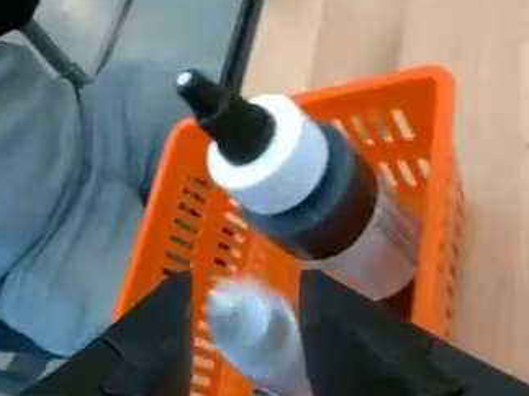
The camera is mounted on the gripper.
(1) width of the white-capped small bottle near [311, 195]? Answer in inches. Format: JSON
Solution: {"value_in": 1.3}
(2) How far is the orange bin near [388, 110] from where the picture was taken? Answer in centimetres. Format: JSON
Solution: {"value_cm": 16.8}
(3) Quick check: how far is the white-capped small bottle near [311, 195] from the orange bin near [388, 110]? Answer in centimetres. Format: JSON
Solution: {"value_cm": 5.8}
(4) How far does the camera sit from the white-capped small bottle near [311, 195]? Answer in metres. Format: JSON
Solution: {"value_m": 0.130}
